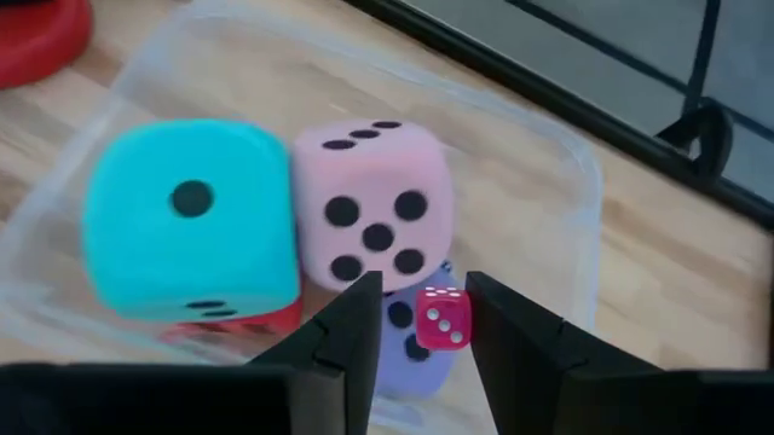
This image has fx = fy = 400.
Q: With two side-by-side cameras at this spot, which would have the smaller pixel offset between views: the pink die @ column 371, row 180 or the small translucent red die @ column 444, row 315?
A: The pink die.
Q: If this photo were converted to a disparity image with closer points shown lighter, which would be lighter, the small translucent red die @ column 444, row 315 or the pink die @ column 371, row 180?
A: The small translucent red die.
